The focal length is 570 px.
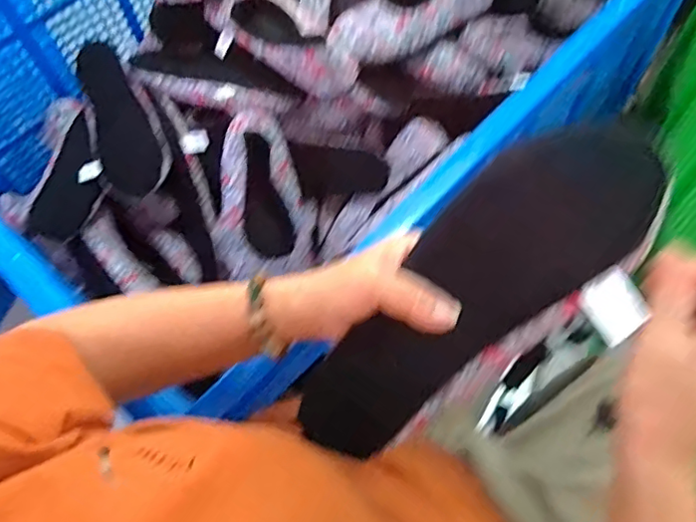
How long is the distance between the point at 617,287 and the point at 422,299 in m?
0.106

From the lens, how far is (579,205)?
11.96 inches

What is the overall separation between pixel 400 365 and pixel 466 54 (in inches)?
23.09

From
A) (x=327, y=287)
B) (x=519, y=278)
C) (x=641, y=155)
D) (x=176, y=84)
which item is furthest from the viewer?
(x=176, y=84)

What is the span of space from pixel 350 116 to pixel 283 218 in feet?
0.588

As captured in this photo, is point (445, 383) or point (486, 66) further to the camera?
point (486, 66)

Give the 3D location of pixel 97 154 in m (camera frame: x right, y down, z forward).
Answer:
(-0.348, -0.147, 0.792)

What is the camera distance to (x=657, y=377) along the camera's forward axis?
0.926 feet

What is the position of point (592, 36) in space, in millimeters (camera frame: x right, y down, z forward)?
(266, -244, 619)

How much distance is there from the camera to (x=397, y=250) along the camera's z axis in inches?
14.33

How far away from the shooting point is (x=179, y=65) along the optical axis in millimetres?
841

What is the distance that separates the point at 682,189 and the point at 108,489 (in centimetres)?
73.6

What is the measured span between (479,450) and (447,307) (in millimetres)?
258

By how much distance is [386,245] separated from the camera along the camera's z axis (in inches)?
14.51

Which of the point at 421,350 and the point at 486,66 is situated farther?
the point at 486,66

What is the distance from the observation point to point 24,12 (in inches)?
31.33

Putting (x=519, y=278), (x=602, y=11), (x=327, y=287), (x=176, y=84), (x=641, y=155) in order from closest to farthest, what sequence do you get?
(x=641, y=155)
(x=519, y=278)
(x=327, y=287)
(x=602, y=11)
(x=176, y=84)

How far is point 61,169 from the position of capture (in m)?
0.780

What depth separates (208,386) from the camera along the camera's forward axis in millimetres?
453

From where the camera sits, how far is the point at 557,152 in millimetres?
310

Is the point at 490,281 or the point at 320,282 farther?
the point at 320,282

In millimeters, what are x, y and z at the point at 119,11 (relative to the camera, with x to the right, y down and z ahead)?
(-358, -392, 896)

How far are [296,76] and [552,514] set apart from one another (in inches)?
21.59
